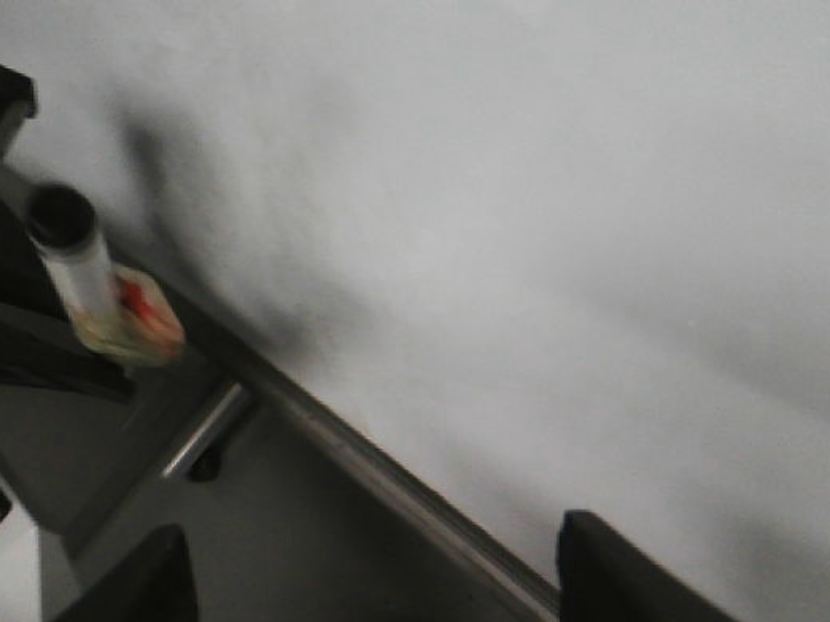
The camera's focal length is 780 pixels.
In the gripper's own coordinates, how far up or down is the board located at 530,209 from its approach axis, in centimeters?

Up: 3.8 cm

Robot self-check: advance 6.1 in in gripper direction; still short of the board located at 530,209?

No

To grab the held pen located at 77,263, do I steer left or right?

Left

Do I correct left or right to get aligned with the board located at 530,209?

Right

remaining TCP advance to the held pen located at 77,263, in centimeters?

12.9 cm

